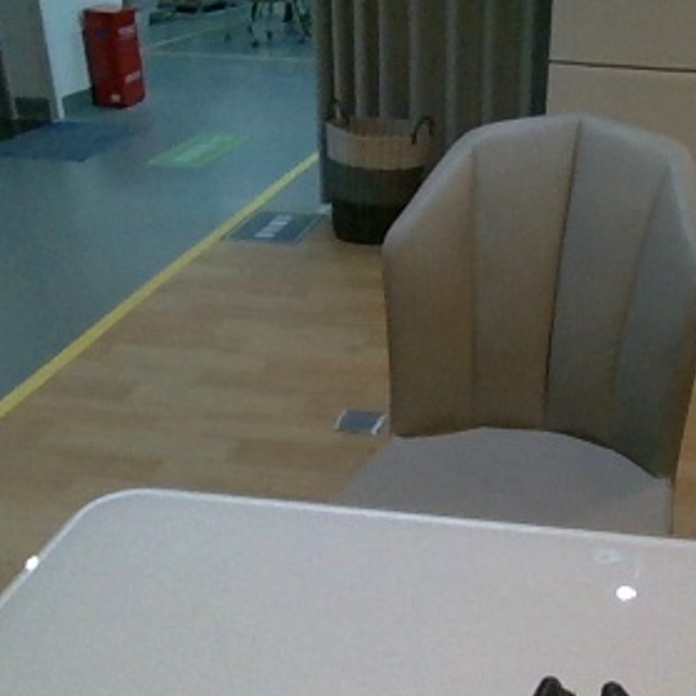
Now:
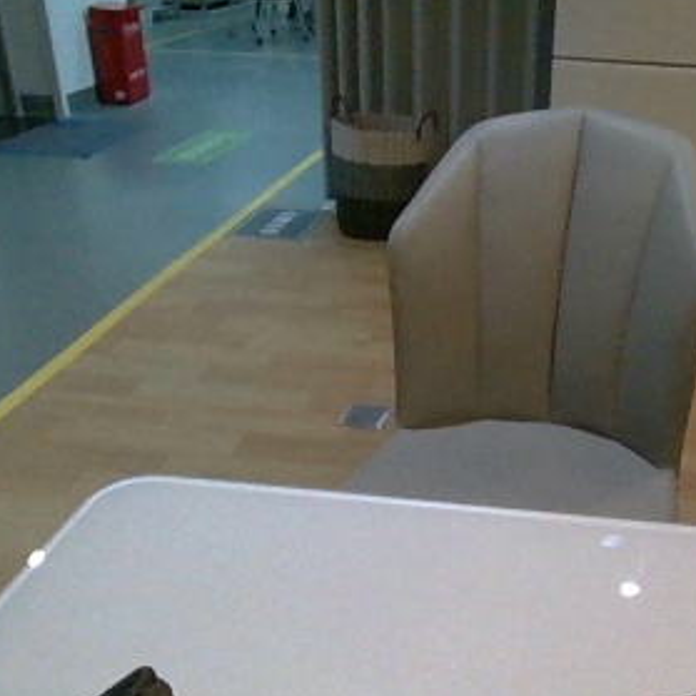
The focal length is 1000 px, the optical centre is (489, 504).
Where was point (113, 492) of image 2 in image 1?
[103, 505]
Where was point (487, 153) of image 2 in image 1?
[483, 159]
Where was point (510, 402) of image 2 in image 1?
[505, 410]
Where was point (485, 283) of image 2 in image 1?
[480, 289]
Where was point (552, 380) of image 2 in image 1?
[548, 387]
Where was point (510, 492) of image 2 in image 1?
[505, 501]
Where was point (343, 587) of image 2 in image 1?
[335, 603]
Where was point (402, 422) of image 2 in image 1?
[397, 430]
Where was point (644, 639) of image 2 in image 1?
[641, 657]
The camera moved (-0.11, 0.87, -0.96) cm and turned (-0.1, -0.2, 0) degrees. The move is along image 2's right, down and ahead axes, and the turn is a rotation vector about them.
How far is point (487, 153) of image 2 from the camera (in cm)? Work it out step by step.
Same point in image 1: (483, 159)
Lens distortion: small
With the camera's turn undone = (483, 159) rotated by (0.1, 0.2, 0) degrees = (486, 157)
Parallax in y = 157 − 153 = 4 px, too small to triangulate
Depth ≈ 144.3 cm
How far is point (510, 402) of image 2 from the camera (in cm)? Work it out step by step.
Same point in image 1: (505, 410)
Lens distortion: small
With the camera's turn undone = (505, 410) rotated by (0.1, 0.2, 0) degrees = (508, 408)
Parallax in y = 408 − 402 = 6 px, too small to triangulate
Depth ≈ 162.3 cm
